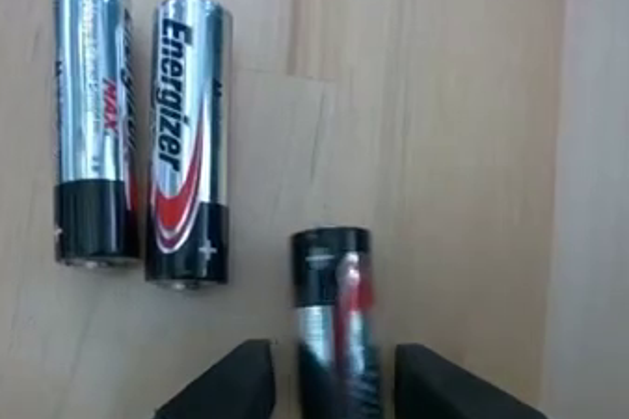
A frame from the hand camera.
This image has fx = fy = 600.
**Reading this image like a line of Arabic text, which would you reach first, the dark battery near [194, 27] or the silver-and-black battery near [332, 250]?**
the silver-and-black battery

**If the silver-and-black battery near [332, 250] were knocked directly away from the dark battery near [194, 27], would it slide toward the right or left edge of the picture?**
right

